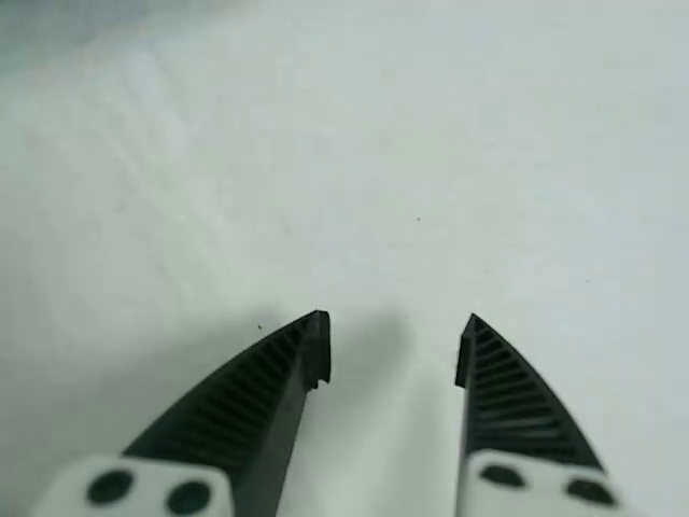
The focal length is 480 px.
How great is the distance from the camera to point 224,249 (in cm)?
14.0

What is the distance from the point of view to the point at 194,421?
0.289 feet

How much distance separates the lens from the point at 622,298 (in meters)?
0.150

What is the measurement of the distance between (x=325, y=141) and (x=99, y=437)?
0.341 ft

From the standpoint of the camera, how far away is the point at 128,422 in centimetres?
13.2

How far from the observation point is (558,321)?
0.483 ft

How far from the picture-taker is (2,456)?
0.419 feet

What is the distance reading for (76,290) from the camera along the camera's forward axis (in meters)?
0.135

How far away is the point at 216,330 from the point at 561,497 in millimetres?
97

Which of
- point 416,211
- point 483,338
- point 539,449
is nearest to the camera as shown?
point 539,449

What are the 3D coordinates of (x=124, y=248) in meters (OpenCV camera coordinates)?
(-0.065, -0.003, 0.138)

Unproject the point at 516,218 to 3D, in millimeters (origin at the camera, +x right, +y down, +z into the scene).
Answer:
(50, -13, 150)

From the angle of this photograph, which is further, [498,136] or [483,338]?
[498,136]

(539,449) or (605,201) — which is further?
(605,201)

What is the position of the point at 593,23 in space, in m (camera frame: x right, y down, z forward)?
(0.079, -0.078, 0.161)

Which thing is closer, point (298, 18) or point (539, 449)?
point (539, 449)

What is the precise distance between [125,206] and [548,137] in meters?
0.130

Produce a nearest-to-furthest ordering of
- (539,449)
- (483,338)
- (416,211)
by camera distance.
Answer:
(539,449)
(483,338)
(416,211)

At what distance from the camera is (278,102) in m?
0.147

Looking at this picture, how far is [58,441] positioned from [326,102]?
0.121m

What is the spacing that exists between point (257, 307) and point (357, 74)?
0.078 m

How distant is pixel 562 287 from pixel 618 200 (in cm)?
3.4

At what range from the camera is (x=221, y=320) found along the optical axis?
0.451 ft
